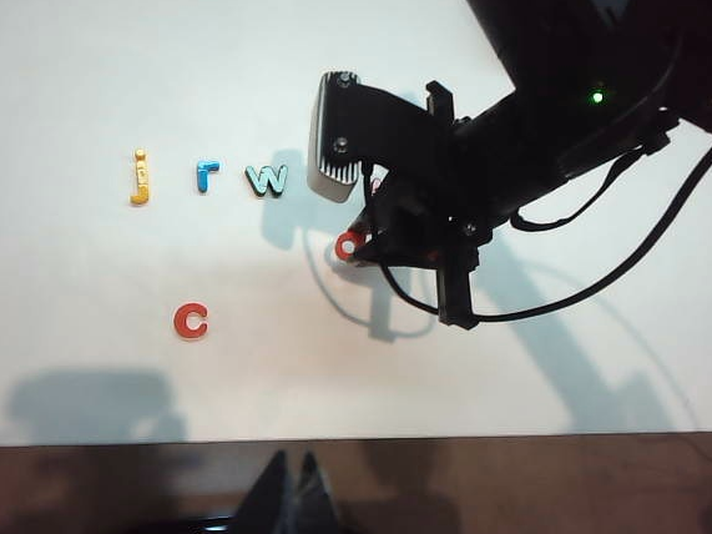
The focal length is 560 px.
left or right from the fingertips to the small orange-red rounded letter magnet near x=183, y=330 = left
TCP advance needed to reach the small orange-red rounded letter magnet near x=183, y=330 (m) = 0.252
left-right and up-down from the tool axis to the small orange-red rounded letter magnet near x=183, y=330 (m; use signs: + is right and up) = [-0.108, -0.162]
